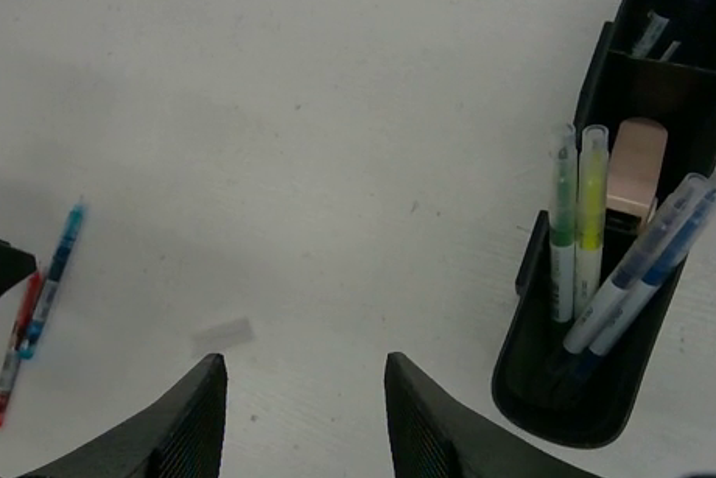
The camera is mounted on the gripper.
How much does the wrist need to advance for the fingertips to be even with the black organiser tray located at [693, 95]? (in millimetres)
135 mm

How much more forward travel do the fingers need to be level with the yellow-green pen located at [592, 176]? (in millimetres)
82 mm

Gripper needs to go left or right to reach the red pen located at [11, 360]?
Left

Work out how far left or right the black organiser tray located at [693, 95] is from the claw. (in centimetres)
Right 15.8 cm

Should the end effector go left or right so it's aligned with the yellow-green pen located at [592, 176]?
Right

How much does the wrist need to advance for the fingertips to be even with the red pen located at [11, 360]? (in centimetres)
14.9 cm

